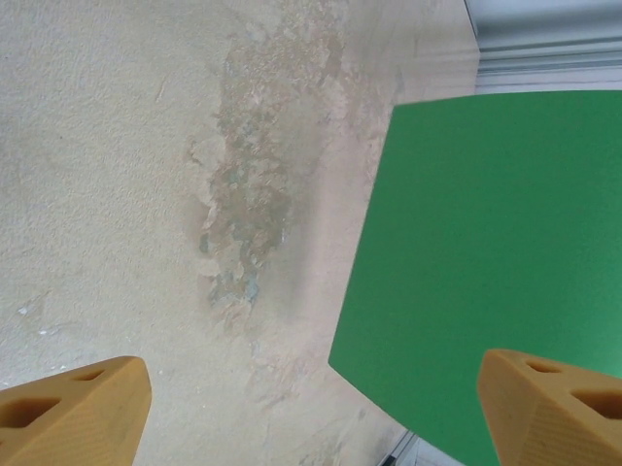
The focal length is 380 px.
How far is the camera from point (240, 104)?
0.685 feet

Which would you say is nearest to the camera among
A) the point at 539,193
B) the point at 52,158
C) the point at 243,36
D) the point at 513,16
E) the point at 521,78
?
the point at 52,158

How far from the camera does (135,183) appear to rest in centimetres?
16.3

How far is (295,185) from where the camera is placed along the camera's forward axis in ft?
0.875

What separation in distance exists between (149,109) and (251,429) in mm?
222

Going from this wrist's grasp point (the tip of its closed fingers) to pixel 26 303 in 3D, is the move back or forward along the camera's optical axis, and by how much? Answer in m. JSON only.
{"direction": "forward", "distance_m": 0.041}

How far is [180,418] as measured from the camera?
8.18 inches

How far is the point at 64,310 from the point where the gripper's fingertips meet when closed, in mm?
109

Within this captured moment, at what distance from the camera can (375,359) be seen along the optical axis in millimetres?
228

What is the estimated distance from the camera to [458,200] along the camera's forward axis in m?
0.206

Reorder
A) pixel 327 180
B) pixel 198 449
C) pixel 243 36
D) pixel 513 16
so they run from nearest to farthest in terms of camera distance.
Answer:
pixel 243 36
pixel 198 449
pixel 327 180
pixel 513 16

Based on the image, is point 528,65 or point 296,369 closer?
point 296,369

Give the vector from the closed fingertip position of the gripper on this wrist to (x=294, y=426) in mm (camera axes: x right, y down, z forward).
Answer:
(-11, 134, 229)

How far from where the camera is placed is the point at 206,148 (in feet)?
0.635

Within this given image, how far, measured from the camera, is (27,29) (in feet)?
0.402

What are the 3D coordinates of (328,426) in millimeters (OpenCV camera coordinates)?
(22, 200, 385)

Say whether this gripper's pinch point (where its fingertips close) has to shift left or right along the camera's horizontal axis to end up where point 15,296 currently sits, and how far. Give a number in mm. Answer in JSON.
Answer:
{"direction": "left", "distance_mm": 103}

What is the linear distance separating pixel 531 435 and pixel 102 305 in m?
0.156

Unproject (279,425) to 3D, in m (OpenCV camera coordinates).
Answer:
(-0.022, 0.155, 0.300)

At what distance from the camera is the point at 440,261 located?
0.209 meters

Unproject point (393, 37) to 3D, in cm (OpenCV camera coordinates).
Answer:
(8.3, -18.8, 36.5)

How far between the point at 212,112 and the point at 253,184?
51 millimetres

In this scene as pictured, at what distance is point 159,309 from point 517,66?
790 millimetres

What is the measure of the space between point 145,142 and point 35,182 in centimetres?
4.6

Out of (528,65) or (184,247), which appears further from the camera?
(528,65)

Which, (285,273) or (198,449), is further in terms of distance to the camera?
(285,273)

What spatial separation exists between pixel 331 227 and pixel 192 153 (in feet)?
0.521
